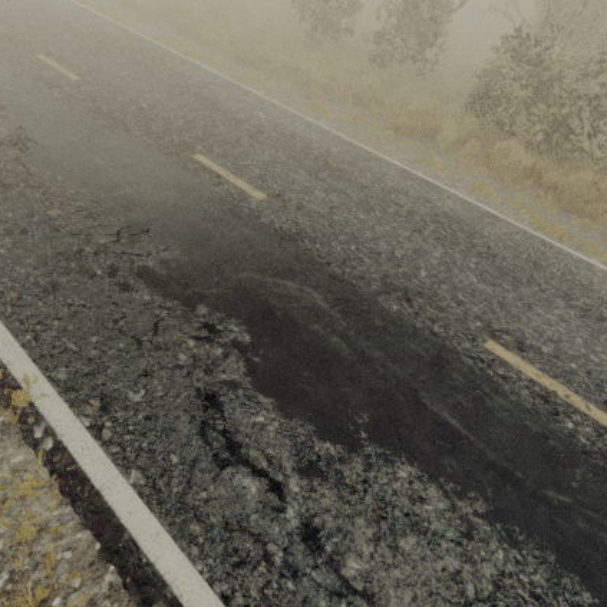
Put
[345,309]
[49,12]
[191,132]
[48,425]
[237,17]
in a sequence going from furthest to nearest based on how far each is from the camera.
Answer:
[237,17] > [49,12] > [191,132] > [345,309] > [48,425]

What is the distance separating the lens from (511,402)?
14.2ft

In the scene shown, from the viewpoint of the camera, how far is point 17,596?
8.85 feet

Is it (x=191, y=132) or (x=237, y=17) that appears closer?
(x=191, y=132)

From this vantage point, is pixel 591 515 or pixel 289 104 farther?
pixel 289 104

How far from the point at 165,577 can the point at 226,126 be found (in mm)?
7275

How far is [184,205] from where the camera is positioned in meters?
5.87

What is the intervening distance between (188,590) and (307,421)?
1.45 metres

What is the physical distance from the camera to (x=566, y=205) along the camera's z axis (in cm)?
912

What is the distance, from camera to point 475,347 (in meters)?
4.83

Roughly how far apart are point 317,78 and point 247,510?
11.1 metres

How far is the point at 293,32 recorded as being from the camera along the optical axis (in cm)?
1668

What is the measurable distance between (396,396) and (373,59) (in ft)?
44.1

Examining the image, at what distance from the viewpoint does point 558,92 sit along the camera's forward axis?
989 cm

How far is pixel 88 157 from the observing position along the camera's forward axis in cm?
635

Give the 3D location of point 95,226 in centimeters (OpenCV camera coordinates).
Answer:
(-237, -89, 522)

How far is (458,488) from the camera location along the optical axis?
3554 mm

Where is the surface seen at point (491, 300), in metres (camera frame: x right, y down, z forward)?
(2.29, -0.04, 5.60)

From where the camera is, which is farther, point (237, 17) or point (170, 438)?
point (237, 17)

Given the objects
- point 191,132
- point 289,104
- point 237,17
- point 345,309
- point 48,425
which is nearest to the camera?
point 48,425

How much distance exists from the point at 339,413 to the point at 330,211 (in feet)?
11.4

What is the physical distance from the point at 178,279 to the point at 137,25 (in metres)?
12.8

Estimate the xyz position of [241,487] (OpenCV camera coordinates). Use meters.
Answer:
(-0.44, 1.30, 3.28)
